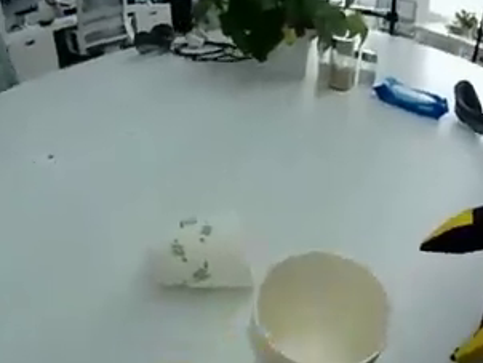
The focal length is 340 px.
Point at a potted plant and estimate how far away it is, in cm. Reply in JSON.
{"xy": [274, 2], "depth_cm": 58.8}
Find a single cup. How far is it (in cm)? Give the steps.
Pixel: (200, 253)
Opposite edges: (155, 251), (243, 251)
Apparent size = 243 - 155 = 88 px
Physical size ~ 7.2 cm
Depth = focal length * physical size / apparent size = 340 * 7.2 / 88 = 27.8 cm
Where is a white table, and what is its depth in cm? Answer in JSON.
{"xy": [26, 213], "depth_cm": 38.2}
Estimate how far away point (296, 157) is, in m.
0.480
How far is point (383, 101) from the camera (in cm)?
67.7
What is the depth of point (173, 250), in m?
0.269
